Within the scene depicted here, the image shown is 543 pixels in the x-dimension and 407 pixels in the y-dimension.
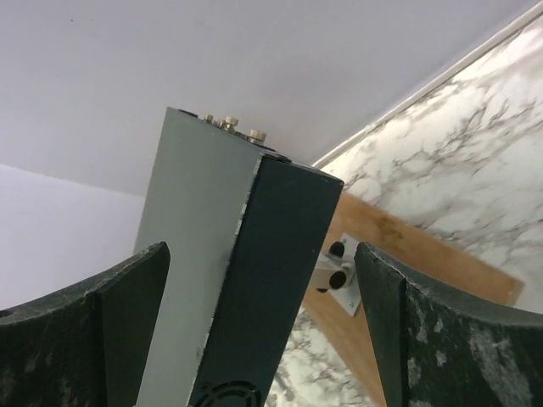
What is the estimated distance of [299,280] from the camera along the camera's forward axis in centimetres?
15.8

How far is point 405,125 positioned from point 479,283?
27.5 cm

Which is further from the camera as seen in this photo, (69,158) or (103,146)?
(69,158)

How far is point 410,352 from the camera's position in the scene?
0.090 metres

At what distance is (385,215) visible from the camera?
0.490 m

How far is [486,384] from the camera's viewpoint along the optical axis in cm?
6.1

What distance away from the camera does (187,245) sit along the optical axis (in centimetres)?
21.2

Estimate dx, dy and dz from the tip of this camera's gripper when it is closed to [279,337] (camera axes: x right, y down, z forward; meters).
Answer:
(0.009, 0.046, 0.015)

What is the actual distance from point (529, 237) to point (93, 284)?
0.377 meters

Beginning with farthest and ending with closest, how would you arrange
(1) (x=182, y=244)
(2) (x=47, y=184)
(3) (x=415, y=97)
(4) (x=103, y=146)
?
(2) (x=47, y=184) → (4) (x=103, y=146) → (3) (x=415, y=97) → (1) (x=182, y=244)

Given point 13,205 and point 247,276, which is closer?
point 247,276

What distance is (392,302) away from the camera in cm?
10.2

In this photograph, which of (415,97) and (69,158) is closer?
(415,97)

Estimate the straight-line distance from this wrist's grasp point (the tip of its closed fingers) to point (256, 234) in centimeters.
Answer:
1.2

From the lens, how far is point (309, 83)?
0.550 meters

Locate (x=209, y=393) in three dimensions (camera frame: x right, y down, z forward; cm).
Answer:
(-3.1, 9.0, 15.8)

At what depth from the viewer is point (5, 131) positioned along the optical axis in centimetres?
74.3

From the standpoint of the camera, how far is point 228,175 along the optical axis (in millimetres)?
163

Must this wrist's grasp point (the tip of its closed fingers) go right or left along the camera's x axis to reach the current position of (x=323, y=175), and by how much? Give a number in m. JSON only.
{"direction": "right", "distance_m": 0.028}

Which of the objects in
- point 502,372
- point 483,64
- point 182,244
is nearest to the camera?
point 502,372

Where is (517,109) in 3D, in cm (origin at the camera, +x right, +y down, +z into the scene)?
(27.1, -10.7, 36.5)

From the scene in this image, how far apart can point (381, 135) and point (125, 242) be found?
751mm

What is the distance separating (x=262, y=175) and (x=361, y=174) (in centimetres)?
48.1

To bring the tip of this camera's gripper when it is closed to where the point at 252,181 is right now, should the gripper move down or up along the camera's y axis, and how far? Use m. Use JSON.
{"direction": "up", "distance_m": 0.029}

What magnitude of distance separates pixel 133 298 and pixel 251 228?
5.1 centimetres

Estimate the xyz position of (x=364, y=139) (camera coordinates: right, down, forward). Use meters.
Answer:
(0.165, -0.122, 0.608)

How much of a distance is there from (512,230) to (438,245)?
0.080 metres
